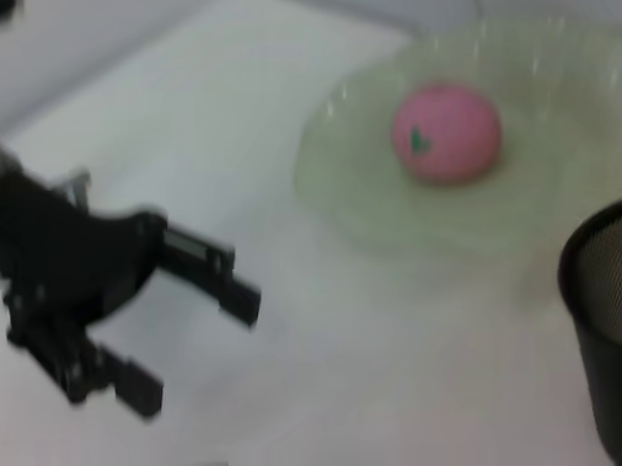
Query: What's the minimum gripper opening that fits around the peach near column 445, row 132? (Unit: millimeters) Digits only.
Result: 67
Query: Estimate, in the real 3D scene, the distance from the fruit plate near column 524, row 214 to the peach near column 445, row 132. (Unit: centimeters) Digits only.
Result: 6.6
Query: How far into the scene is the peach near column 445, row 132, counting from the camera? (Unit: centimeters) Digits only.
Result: 45.6
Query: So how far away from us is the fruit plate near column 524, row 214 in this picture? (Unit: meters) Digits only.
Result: 0.442
